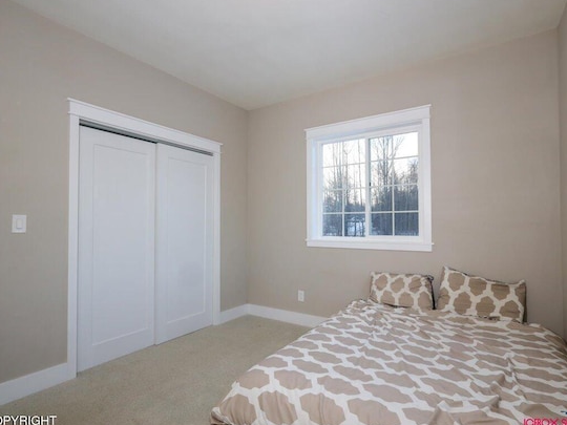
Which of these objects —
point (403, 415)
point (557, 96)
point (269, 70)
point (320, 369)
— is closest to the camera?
point (403, 415)

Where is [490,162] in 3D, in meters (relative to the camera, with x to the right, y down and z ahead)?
(1.77, -0.43, 2.71)

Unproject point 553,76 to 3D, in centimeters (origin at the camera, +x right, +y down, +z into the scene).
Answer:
(212, -107, 251)

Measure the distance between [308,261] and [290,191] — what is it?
2.86ft

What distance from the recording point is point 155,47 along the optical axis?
107 inches

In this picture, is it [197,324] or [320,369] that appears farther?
[197,324]

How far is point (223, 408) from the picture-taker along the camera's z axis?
1528 millimetres

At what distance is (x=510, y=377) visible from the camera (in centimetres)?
161

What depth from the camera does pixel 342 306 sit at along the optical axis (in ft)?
11.2

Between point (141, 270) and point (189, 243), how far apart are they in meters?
0.61

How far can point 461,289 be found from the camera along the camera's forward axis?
2589 millimetres

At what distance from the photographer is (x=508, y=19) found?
2.39 m

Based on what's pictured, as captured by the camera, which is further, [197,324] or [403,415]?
[197,324]

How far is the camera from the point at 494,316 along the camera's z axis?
7.86ft

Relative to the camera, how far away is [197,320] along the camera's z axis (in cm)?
349

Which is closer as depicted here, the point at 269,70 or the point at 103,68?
the point at 103,68

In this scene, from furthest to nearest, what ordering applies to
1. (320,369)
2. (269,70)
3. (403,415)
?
1. (269,70)
2. (320,369)
3. (403,415)

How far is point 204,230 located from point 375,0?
2685mm

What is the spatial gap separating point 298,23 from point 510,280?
2673mm

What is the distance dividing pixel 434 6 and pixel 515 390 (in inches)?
95.2

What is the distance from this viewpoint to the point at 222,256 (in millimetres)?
3784

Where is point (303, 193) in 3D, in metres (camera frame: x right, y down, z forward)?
(0.24, -0.22, 3.70)

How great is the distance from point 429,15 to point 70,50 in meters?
2.76
